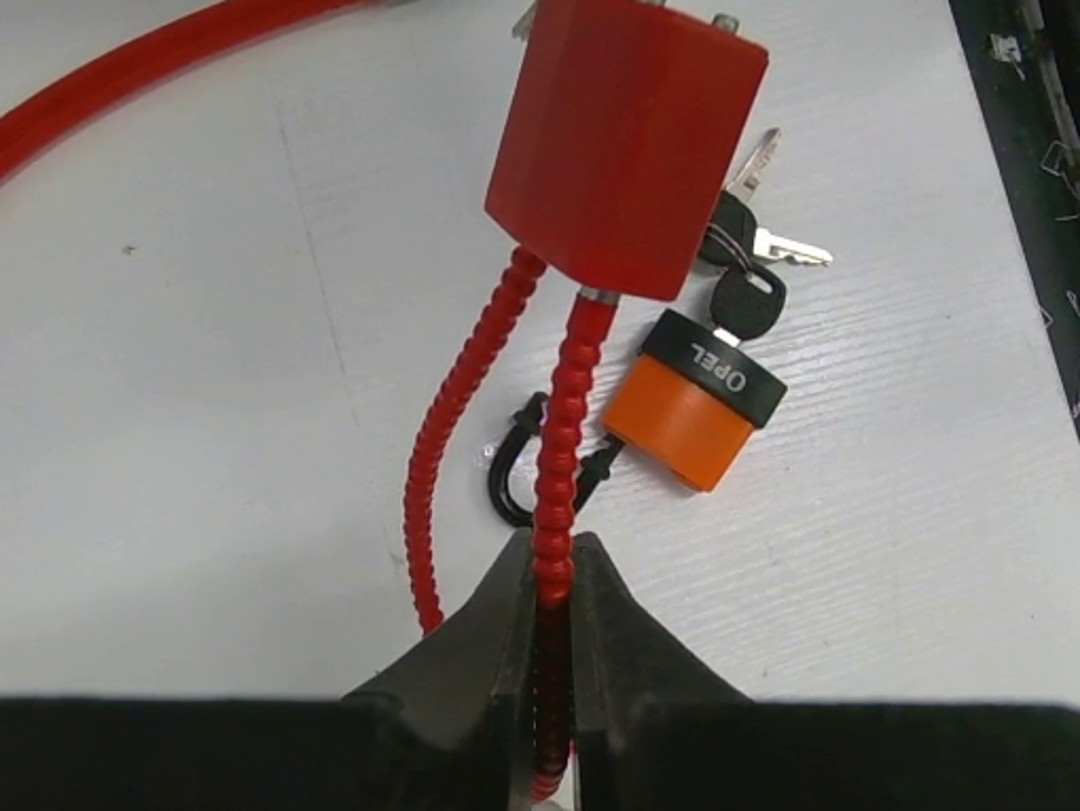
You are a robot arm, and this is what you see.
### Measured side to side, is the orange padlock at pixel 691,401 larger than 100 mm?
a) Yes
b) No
b)

